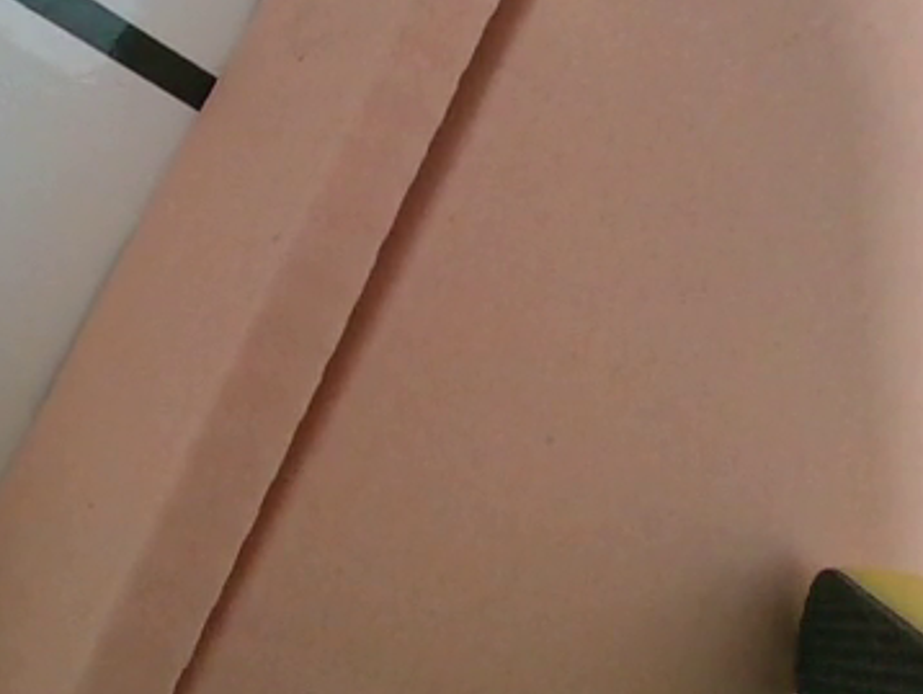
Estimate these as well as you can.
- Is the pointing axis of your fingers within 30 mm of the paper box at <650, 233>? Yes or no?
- no
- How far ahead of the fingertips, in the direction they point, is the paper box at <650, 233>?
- About 0.3 in.
